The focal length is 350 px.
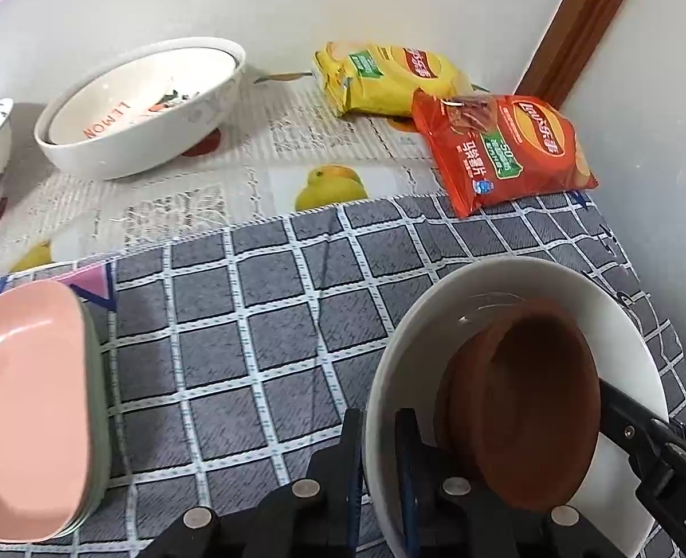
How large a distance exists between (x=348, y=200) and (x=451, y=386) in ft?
0.60

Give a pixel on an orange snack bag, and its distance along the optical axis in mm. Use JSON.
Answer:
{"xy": [505, 152], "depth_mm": 253}

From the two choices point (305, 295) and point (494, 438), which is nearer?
point (494, 438)

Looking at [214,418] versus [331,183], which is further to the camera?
[331,183]

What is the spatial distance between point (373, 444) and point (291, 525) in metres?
0.03

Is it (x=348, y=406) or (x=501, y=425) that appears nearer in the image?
(x=501, y=425)

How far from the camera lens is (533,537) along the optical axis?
0.05m

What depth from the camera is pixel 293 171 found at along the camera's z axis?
263 millimetres

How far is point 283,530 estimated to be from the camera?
5.7cm

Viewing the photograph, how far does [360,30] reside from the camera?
0.35 meters

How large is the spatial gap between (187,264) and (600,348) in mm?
231

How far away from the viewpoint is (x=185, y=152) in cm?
27.4

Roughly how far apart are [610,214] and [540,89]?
0.23 meters

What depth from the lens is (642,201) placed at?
1.137 feet

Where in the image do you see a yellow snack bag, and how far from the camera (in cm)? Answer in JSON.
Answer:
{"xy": [384, 77], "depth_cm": 29.6}

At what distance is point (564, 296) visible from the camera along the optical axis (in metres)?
0.12

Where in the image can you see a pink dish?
(18, 413)

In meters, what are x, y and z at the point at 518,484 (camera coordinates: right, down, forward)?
(0.061, 0.071, 0.097)

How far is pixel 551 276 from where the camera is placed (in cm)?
11.5

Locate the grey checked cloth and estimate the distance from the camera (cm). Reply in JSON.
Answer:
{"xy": [247, 344], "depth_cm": 19.0}

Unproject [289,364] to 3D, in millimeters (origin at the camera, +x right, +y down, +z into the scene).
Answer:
(-30, 46, 185)
